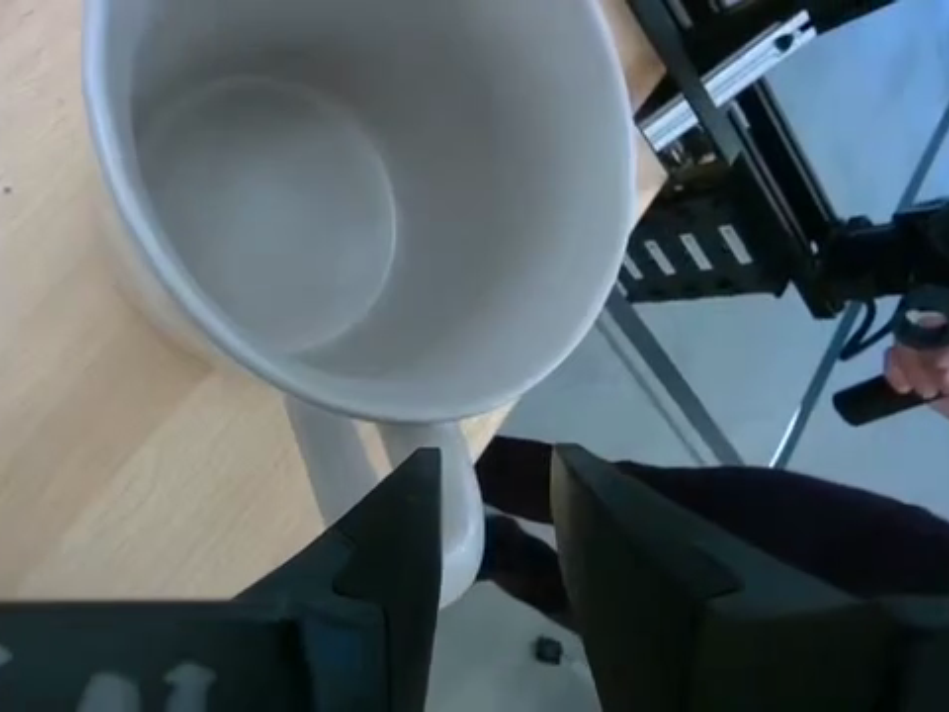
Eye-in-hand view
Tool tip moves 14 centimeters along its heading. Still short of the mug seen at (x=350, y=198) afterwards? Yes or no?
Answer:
No.
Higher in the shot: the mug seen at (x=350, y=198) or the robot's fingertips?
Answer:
The mug seen at (x=350, y=198) is higher in the shot.
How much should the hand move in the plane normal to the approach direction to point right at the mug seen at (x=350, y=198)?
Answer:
The gripper should go 3.6 centimeters to the left and 3.5 centimeters up.
